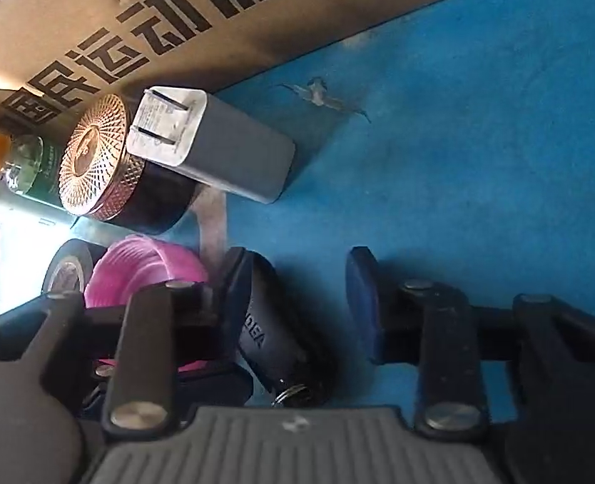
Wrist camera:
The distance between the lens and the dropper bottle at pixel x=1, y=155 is 24.5 centimeters.
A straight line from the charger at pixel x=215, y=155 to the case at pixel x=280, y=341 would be 6.8 centimeters long.
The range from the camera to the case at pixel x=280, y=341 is 16.3 centimeters.
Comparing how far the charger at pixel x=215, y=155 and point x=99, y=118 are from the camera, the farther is point x=99, y=118.
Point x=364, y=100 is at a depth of 19.4 centimeters.
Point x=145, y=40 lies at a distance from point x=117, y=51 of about 1.7 centimeters.
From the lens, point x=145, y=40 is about 20.4 centimeters away.
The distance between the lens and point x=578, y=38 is 14.3 centimeters.
